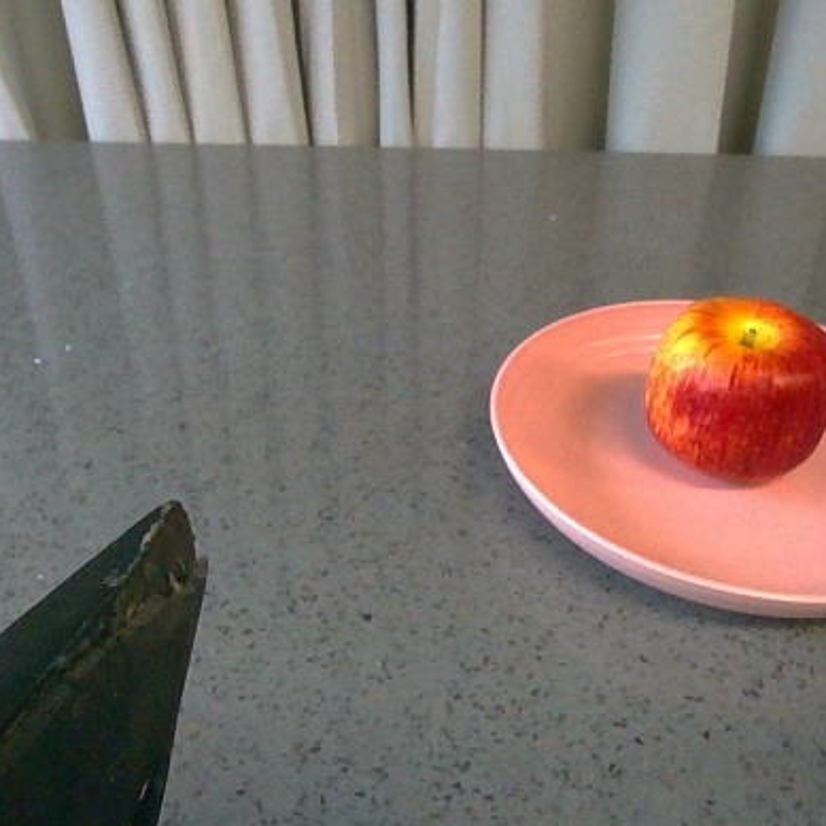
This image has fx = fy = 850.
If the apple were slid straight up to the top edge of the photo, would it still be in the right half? Yes.
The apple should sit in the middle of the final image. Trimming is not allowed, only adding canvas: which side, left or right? Right.
